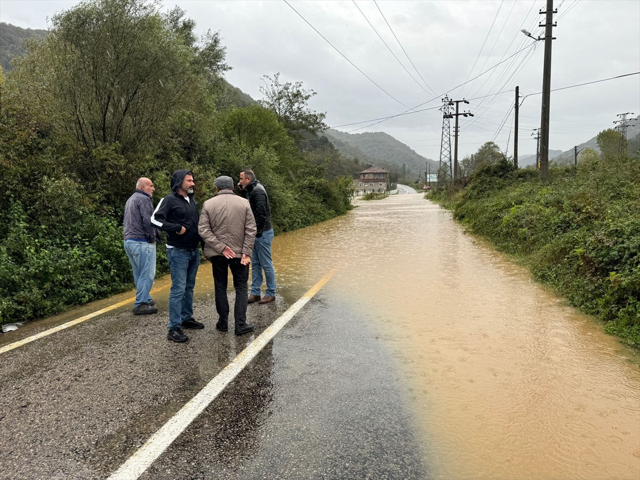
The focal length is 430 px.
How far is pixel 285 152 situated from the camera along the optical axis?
2436 cm

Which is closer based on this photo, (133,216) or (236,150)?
(133,216)

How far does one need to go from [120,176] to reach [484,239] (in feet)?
36.1

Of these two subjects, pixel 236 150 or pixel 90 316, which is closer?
pixel 90 316

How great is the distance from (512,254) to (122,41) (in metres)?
11.3

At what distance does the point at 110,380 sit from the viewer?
156 inches

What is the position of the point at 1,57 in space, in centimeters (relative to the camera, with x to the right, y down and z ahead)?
(-3823, -2185, 5194)

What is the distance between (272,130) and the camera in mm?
23109

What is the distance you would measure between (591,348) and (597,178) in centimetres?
1038

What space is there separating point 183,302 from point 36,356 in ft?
5.29

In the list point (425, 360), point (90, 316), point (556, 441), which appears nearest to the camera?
point (556, 441)

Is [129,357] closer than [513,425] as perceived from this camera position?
No

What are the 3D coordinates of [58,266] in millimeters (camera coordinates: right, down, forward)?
(-4061, 411, 6734)

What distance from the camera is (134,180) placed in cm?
1055

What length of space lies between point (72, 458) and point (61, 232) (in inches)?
247

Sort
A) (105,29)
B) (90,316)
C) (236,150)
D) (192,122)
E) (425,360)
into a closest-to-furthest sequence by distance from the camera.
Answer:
1. (425,360)
2. (90,316)
3. (105,29)
4. (192,122)
5. (236,150)

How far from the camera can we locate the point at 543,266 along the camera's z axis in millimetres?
8328

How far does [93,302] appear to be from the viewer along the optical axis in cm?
684

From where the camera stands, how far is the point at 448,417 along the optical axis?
3336 millimetres

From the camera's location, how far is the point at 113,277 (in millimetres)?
7609

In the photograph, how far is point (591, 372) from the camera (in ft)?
13.6

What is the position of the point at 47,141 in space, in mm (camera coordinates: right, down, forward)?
(-5691, -2064, 9031)

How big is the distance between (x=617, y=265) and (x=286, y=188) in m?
15.3
